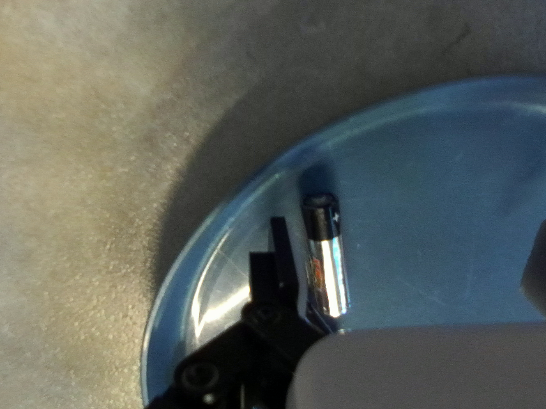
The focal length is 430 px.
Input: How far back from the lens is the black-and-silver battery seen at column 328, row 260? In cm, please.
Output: 16.9 centimetres, roughly.
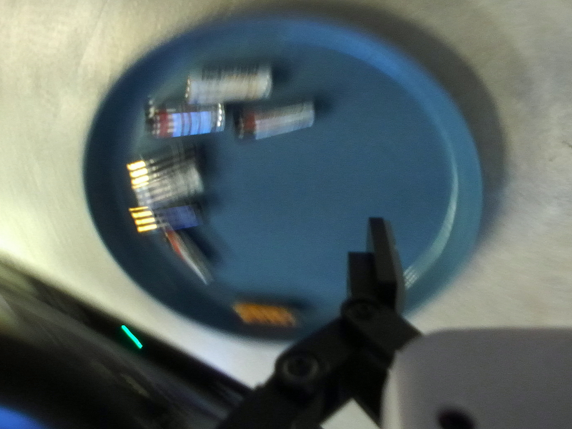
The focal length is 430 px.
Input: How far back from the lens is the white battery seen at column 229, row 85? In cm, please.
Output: 24.0 centimetres, roughly.
